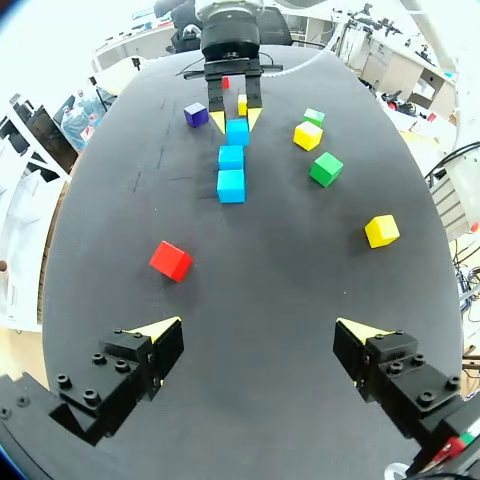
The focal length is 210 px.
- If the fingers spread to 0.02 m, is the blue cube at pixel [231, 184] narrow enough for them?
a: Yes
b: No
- b
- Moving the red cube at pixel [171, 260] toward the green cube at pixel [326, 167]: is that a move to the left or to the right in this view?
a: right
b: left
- a
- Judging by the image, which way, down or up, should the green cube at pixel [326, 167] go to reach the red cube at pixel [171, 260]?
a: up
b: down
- b
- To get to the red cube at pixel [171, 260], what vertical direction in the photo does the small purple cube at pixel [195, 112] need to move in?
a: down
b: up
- a
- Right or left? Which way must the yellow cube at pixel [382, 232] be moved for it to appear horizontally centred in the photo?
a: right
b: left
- b
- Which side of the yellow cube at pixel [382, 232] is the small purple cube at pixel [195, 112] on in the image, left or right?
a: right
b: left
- b
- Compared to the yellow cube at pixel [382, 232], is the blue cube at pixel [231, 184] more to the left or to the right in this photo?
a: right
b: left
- b
